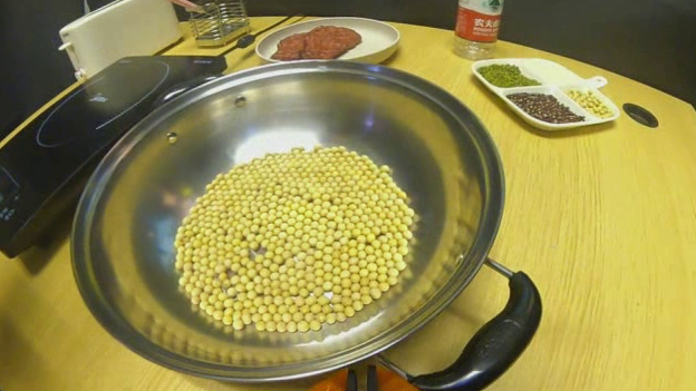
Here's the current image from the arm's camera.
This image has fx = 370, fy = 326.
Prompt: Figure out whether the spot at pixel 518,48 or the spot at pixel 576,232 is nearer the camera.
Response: The spot at pixel 576,232

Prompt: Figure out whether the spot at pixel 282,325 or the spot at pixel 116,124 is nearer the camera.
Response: The spot at pixel 282,325

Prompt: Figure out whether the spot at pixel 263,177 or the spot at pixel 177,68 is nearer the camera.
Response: The spot at pixel 263,177

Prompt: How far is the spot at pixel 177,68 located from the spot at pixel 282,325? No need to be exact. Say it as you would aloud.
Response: Fifteen inches

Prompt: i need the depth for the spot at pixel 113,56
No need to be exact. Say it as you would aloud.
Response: Nineteen inches

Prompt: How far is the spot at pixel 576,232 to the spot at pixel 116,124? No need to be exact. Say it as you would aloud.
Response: Seventeen inches

